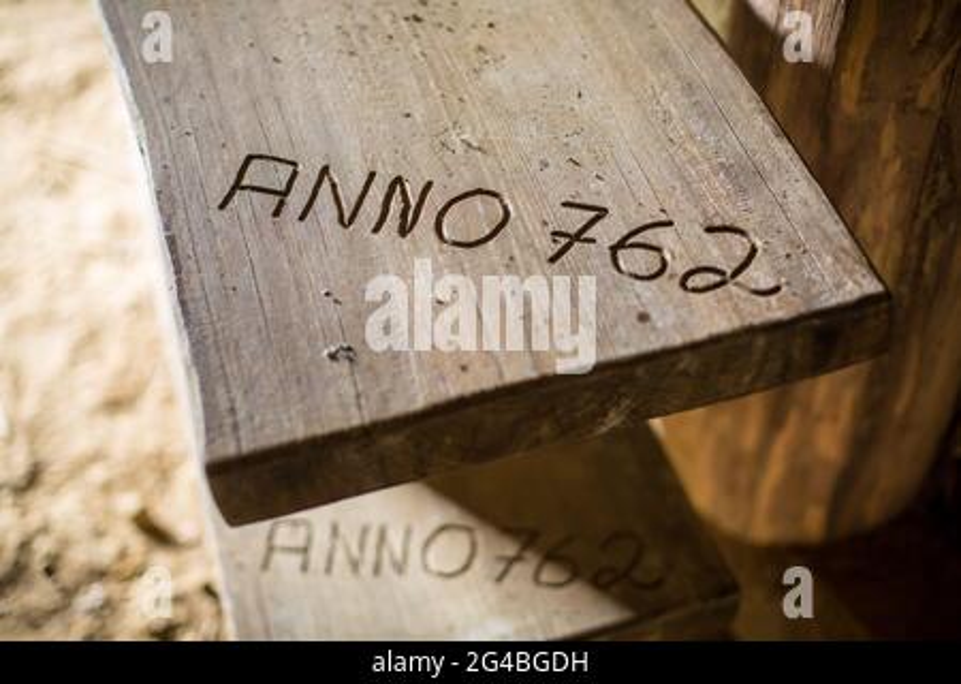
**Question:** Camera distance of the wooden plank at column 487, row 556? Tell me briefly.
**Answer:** The distance between the lens and the wooden plank at column 487, row 556 is 88.7 centimetres.

